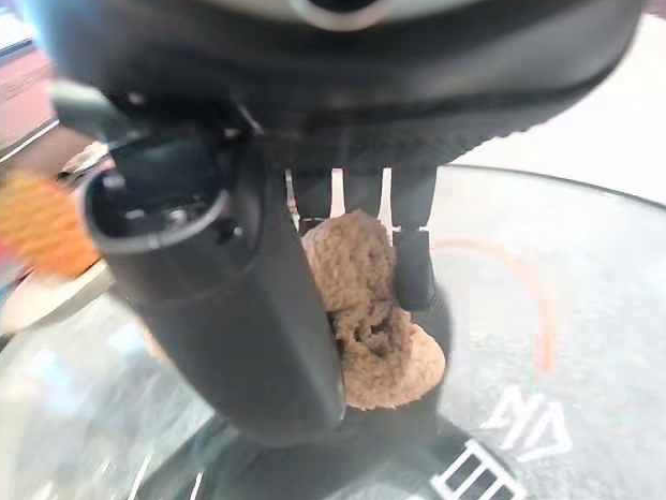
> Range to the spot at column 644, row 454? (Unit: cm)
It's roughly 9.9 centimeters from the lens.
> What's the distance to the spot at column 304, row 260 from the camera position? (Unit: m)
Maybe 0.074 meters.
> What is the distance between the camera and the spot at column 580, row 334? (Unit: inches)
Depth: 5.3 inches.
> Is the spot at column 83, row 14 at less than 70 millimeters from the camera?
yep
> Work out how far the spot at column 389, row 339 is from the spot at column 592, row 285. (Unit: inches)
4.3 inches
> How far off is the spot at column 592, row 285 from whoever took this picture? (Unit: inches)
Looks like 5.7 inches.
